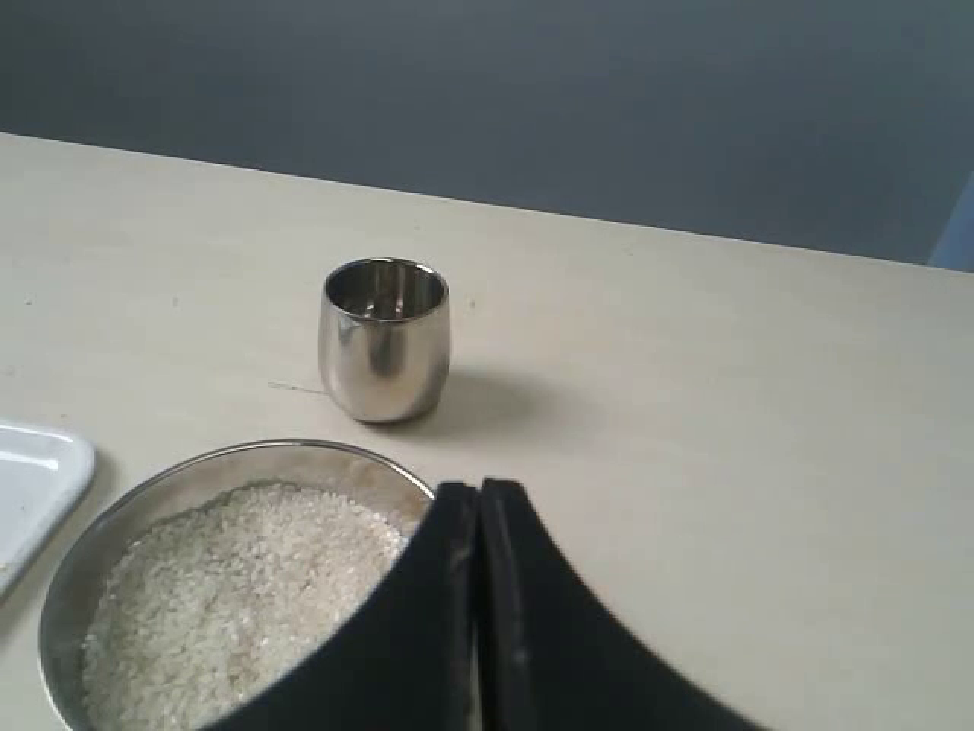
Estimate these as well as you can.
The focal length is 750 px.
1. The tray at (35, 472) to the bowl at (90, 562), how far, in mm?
133 millimeters.
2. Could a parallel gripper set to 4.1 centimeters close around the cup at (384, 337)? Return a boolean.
False
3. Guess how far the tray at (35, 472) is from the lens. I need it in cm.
36.9 centimeters.
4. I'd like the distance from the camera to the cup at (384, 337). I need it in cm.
37.7 centimeters.
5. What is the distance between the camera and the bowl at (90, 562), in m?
0.264 meters.
